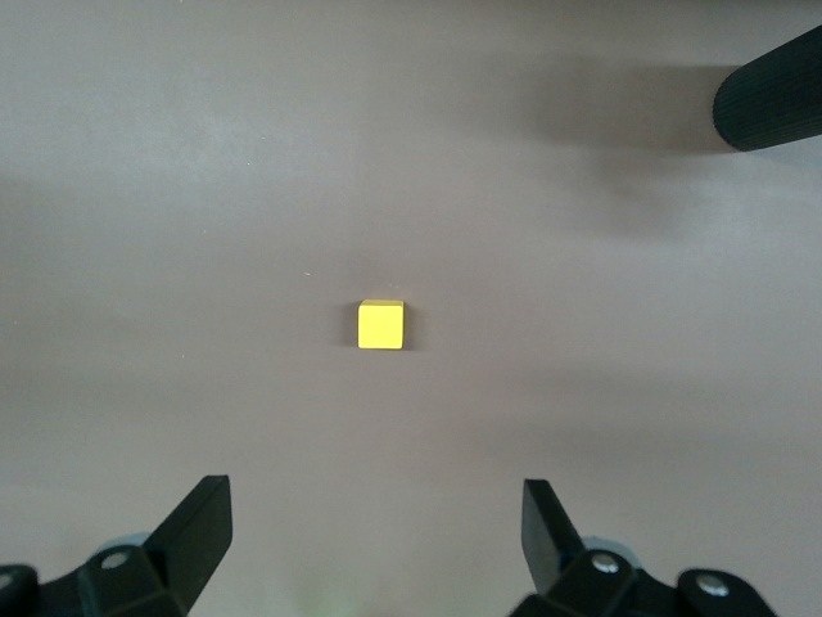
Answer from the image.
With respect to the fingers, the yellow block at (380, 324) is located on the left.
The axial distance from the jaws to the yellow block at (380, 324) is 0.397 meters.
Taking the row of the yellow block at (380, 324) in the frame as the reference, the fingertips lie below it.
